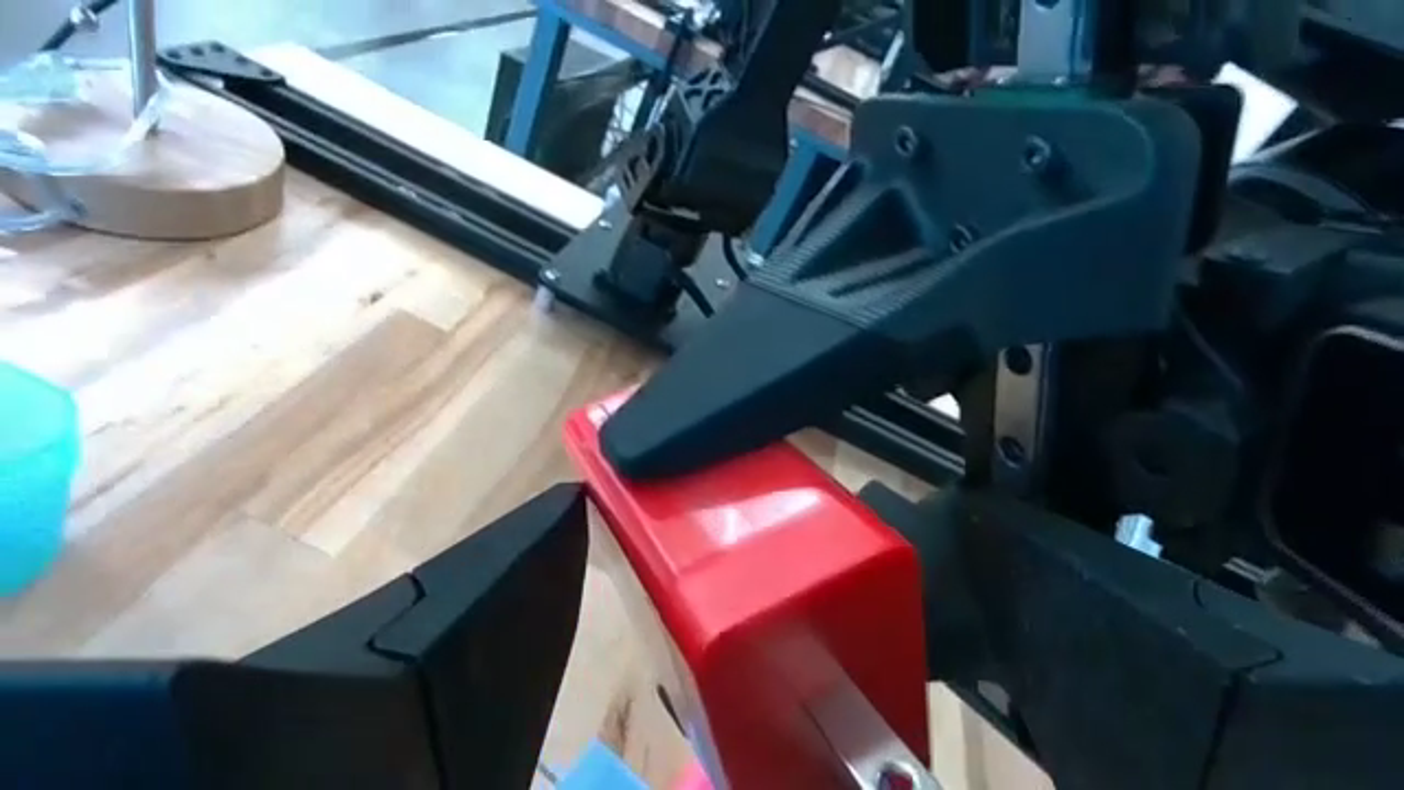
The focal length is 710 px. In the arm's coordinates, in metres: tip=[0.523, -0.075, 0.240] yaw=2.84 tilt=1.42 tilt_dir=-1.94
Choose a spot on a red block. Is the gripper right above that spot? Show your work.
Red block: pixel (736, 551)
Where the gripper would land: (772, 523)
Gap right in the picture ~ -0.014 m
Gap up in the picture ~ -0.026 m
Picture right, in the arm's axes = (cos(yaw), sin(yaw)) = (cos(2.84), sin(2.84)) = (-0.955, 0.297)
Picture up, in the arm's axes = (-sin(yaw), cos(yaw)) = (-0.297, -0.955)
Move = gap right * picture right + gap up * picture up = -0.014 * (-0.955, 0.297) + (-0.026) * (-0.297, -0.955) = (0.021, 0.021) m
Target = tip + move = (0.523, -0.075) + (0.021, 0.021) = (0.544, -0.054) m
Length of the move = sqrt(0.021**2 + 0.021**2) = 0.030 m
Lined up (within 0.02 m)? 0.030 >= 0.02, so no
